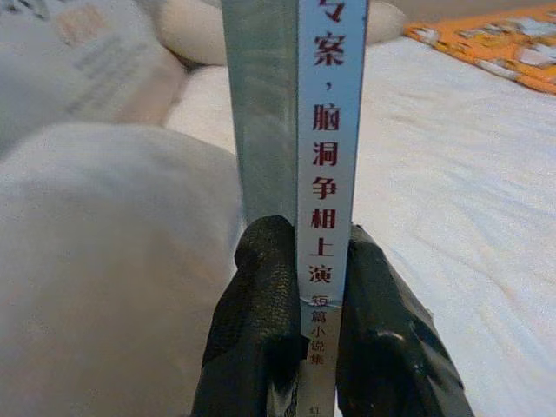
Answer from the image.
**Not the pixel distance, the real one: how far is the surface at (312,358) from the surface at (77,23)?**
Approximately 68.4 centimeters

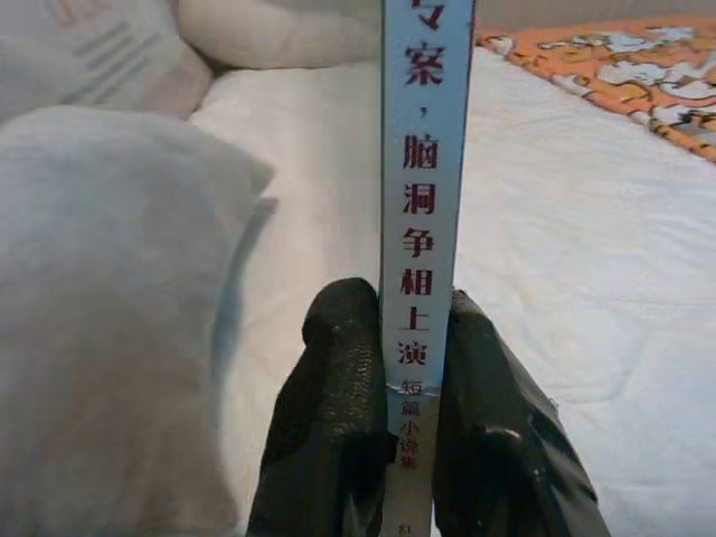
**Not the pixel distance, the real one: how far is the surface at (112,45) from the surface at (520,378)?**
Approximately 78.9 centimeters

